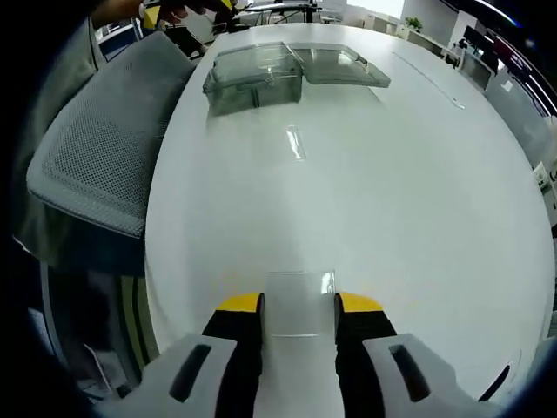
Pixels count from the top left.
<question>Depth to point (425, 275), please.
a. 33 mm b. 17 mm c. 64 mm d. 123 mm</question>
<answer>d</answer>
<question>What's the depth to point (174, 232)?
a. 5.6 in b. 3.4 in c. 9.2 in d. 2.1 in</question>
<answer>a</answer>
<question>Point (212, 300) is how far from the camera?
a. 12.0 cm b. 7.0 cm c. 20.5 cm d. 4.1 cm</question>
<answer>a</answer>
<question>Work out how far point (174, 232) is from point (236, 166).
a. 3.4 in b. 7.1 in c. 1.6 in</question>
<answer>a</answer>
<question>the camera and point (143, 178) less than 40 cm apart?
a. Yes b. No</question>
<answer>a</answer>
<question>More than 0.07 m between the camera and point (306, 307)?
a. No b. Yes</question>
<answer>b</answer>
